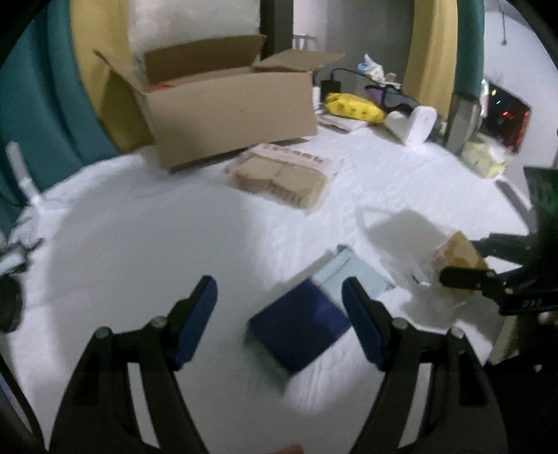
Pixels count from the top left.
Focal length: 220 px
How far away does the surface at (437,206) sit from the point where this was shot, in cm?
24.8 centimeters.
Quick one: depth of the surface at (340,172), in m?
0.298 meters.
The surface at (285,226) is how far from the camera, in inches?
8.7 inches.
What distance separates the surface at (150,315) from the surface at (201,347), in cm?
5.3 centimeters.
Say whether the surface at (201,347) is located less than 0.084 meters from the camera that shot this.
Nope.
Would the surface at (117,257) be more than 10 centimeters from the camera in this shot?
Yep.
